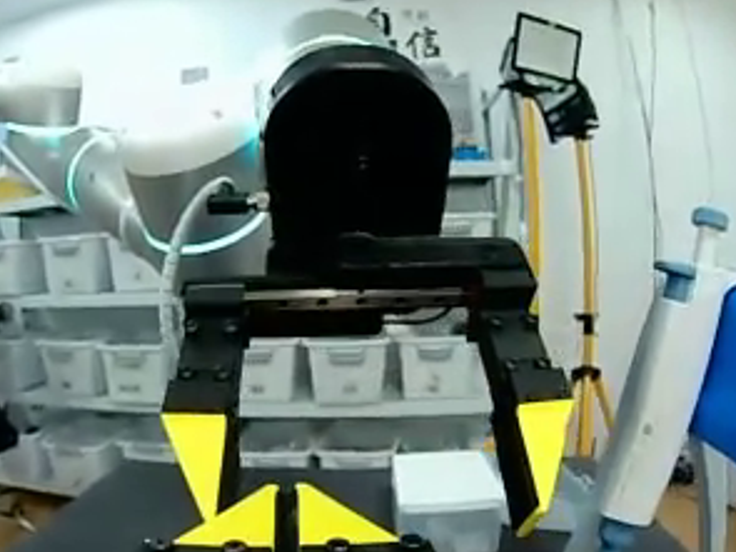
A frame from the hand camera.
1. Compute the norm of the vector from the pipette near (637, 400) to the surface at (410, 468). Answer in m.
distance from the pipette near (637, 400) to the surface at (410, 468) is roughly 0.36 metres
2. At what distance from the camera does the surface at (475, 438) appear? Answer in m.
The z-distance from the camera to the surface at (475, 438) is 2.10 metres.
3. camera to the pipette near (637, 400) distance pls
Answer in m.
The range from the camera to the pipette near (637, 400) is 0.21 metres.
4. How far is the surface at (577, 243) away from the surface at (148, 191)? Answer in m.
The surface at (577, 243) and the surface at (148, 191) sit about 2.24 metres from each other.
5. Report the depth value at the surface at (495, 188). Answer in m.
The surface at (495, 188) has a depth from the camera of 2.22 metres.
6. Camera-wise, the surface at (502, 33) or the surface at (410, 468), which is closer?
Between the surface at (502, 33) and the surface at (410, 468), the one closer to the camera is the surface at (410, 468).
